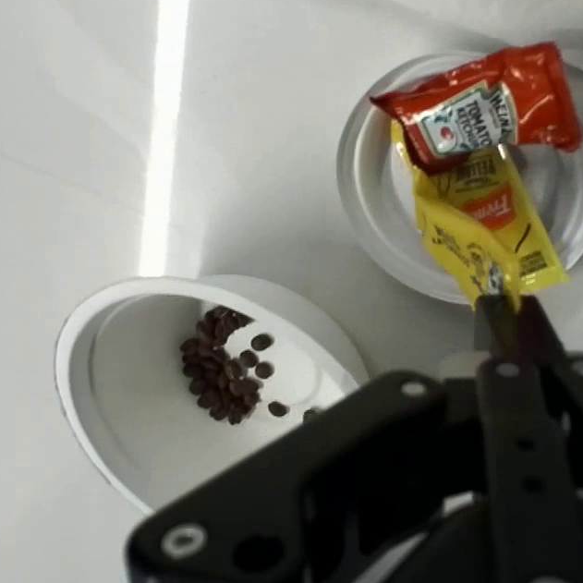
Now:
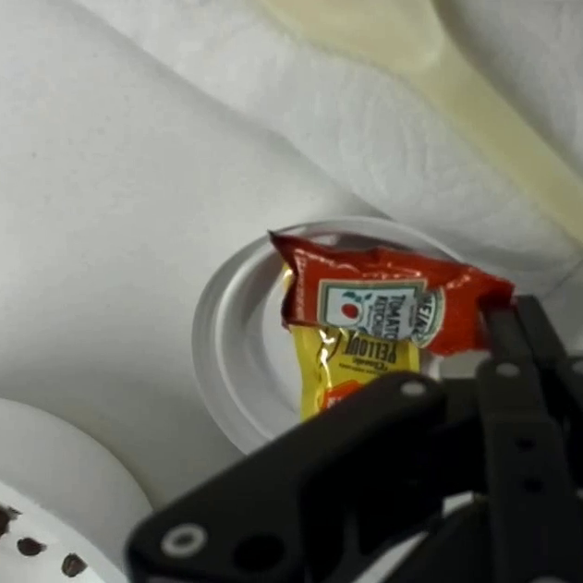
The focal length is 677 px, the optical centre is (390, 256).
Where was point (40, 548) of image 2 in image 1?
[285, 408]
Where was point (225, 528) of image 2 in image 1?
on the gripper
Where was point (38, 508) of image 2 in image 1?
[263, 312]
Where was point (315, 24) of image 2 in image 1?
out of view
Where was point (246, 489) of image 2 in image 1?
on the gripper
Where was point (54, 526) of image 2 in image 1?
[276, 324]
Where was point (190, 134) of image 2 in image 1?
[313, 20]
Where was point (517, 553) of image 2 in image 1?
on the gripper
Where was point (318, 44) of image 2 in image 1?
out of view
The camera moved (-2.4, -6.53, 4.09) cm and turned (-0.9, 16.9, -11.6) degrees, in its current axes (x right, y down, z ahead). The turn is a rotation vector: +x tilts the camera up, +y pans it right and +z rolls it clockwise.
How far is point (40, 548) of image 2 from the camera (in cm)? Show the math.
Match in image 1: (285, 408)
Lens distortion: small
Corrected for the turn = (285, 408) rotated by (0.9, -16.9, 11.6) degrees = (34, 364)
Parallax in y = 364 - 548 = -184 px
Pixels from centre = 364 - 256 = 108 px
Depth = (focal length * move down - pixels from centre * move ahead) / parallax = (677 * (-6.53) - 108 * 4.09) / (-184) = (-4420.81 - 441.72) / (-184) = -4862.53 / (-184) = 26.4 cm
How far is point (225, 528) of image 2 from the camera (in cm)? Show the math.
Match in image 1: it moves with the camera, so can't triangulate
Depth by eye ≈ 8.8 cm
